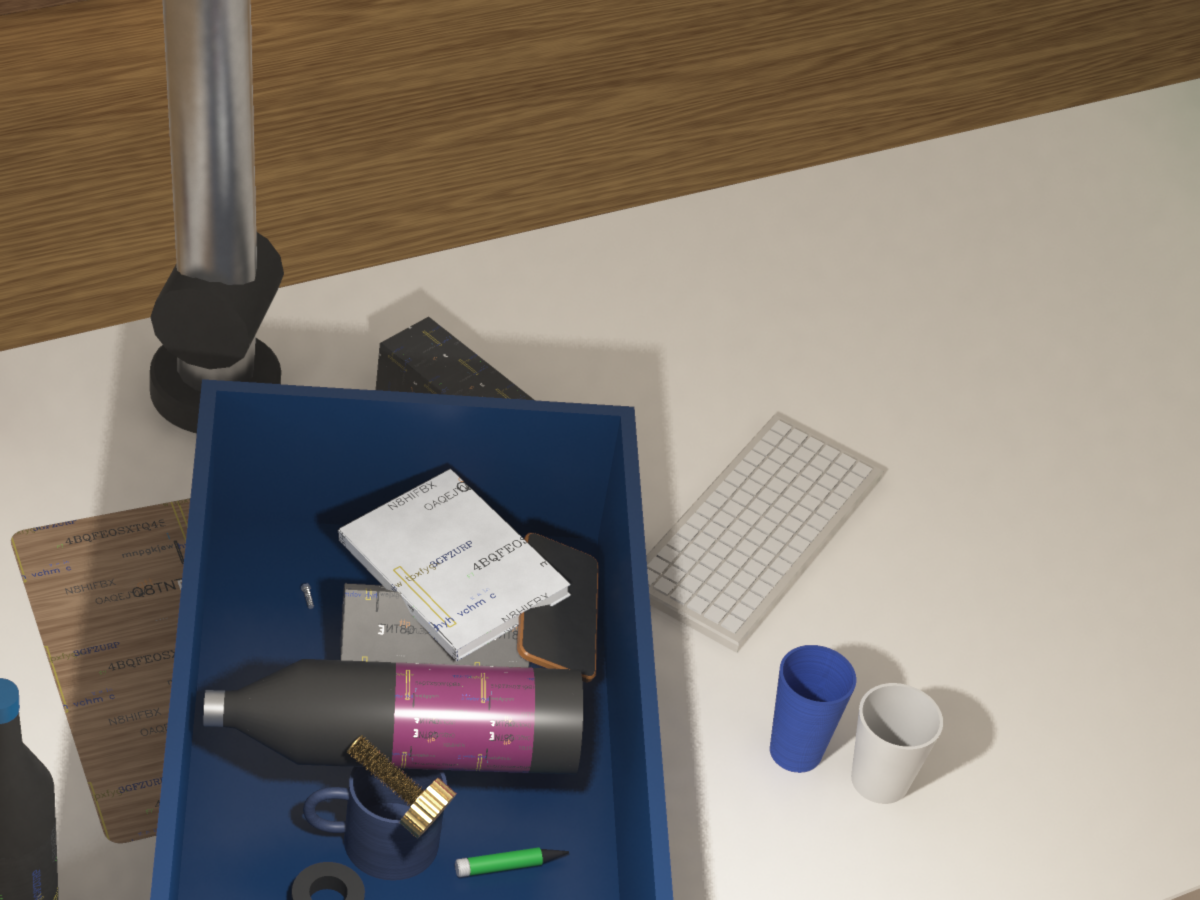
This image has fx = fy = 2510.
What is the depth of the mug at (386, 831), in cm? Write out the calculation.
Real span ≈ 11.9 cm
Edge pixels: (314, 792), (434, 858)
Apparent span = √((434 - 314)² + (858 - 792)²) = 137 px
Depth = focal length · real span / apparent span = 2510 · 11.9 / 137 = 218.0 cm
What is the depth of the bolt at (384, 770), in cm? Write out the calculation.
Real span ≈ 9.2 cm
Edge pixels: (354, 743), (437, 816)
Apparent span = √((437 - 354)² + (816 - 743)²) = 111 px
Depth = focal length · real span / apparent span = 2510 · 9.2 / 111 = 208.0 cm
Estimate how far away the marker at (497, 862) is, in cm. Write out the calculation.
Real span ≈ 9.9 cm
Edge pixels: (456, 868), (568, 852)
Apparent span = √((568 - 456)² + (868 - 852)²) = 113 px
Depth = focal length · real span / apparent span = 2510 · 9.9 / 113 = 219.9 cm
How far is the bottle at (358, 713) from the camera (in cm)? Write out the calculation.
Real span ≈ 31.3 cm
Edge pixels: (204, 708), (582, 722)
Apparent span = √((582 - 204)² + (722 - 708)²) = 378 px
Depth = focal length · real span / apparent span = 2510 · 31.3 / 378 = 207.8 cm
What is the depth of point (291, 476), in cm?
237.2
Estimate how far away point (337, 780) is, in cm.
220.1
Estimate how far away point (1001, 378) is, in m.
2.705
